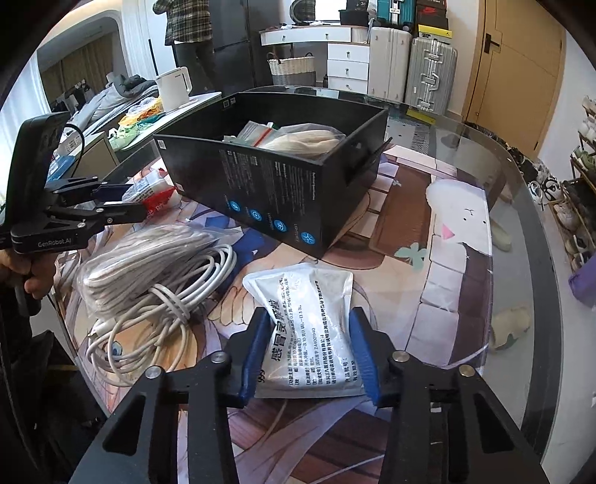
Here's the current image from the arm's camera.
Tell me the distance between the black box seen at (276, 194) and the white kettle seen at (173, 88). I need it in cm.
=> 116.1
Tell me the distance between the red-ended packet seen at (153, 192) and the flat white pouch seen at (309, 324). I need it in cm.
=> 17.9
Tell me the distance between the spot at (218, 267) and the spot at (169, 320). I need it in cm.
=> 4.7
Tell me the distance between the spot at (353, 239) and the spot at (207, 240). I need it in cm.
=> 10.3
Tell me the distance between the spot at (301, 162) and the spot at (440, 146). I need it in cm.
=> 35.6
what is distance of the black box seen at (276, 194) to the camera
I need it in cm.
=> 12.8
